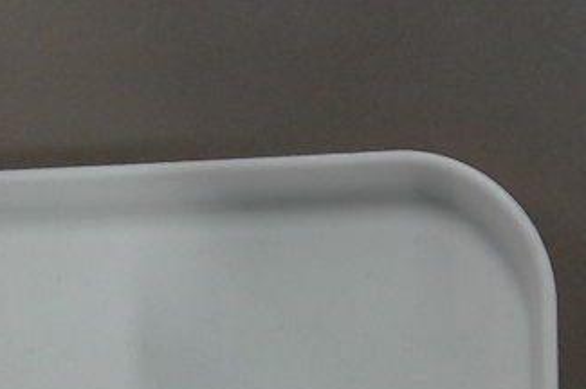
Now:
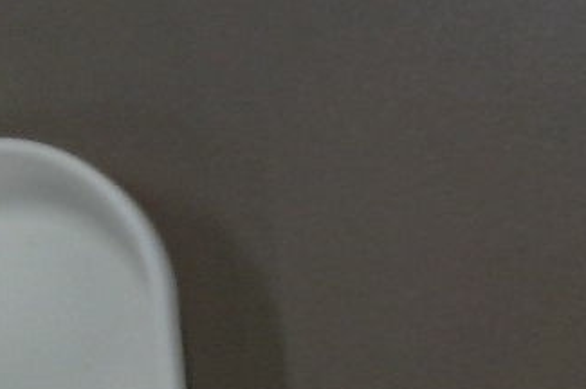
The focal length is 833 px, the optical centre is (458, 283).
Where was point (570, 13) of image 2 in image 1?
out of view
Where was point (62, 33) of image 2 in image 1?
[446, 59]
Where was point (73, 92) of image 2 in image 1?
[451, 112]
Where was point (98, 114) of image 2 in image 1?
[473, 132]
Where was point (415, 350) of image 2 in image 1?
out of view
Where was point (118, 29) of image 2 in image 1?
[498, 59]
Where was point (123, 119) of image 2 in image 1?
[495, 139]
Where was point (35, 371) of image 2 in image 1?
[400, 355]
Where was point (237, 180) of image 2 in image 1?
out of view
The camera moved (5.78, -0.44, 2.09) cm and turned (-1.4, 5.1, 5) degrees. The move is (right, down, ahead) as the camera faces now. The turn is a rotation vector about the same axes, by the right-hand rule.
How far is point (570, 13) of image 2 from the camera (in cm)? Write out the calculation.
In image 1: out of view, so can't triangulate
Estimated depth ≈ 16.4 cm
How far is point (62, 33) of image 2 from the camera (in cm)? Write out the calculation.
In image 1: (446, 59)
Lens distortion: small
Corrected for the turn = (446, 59) rotated by (1.4, -5.1, -5) degrees = (351, 41)
Parallax in x = 351 − 62 = 289 px
Pixels from centre = 351 − 458 = -107 px
Depth = (focal length × move right − pixels from centre × move ahead) ÷ parallax = (833 × 5.78 − (-107) × 2.09) ÷ 289 = (4814.74 − (-223.63)) ÷ 289 = 5038.37 ÷ 289 = 17.4 cm
